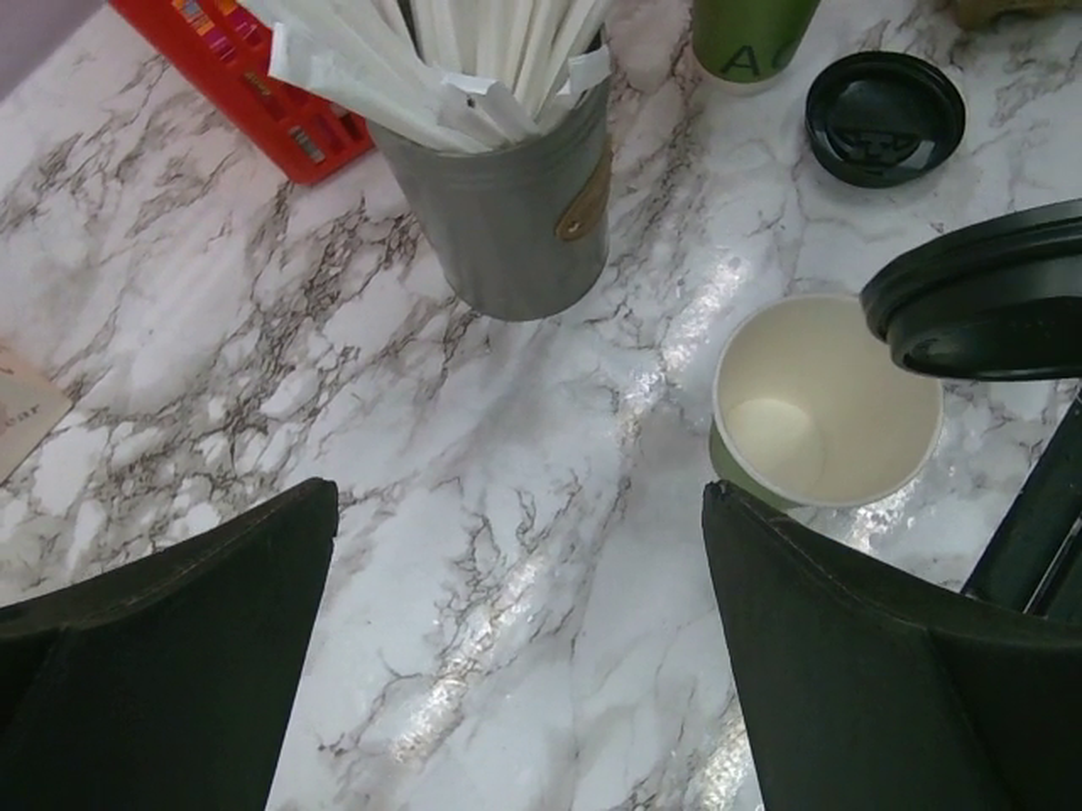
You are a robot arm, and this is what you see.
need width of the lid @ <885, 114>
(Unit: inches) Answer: approximately 3.5 inches
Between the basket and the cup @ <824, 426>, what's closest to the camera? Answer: the basket
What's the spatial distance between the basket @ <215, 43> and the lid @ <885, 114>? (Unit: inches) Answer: approximately 14.6 inches
